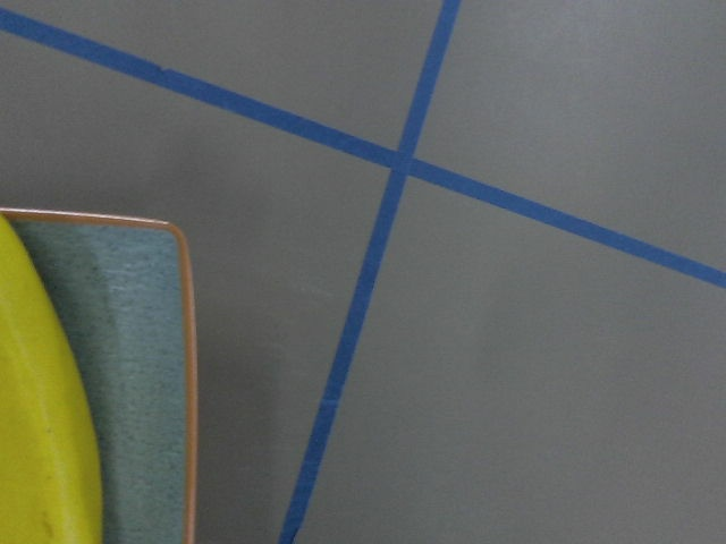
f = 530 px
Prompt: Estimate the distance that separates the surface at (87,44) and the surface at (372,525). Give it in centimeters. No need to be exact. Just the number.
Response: 30

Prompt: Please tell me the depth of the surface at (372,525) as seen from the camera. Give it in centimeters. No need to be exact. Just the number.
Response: 30

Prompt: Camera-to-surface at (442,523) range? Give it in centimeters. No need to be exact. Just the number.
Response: 31

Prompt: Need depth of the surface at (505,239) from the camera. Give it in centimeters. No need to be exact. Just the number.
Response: 32

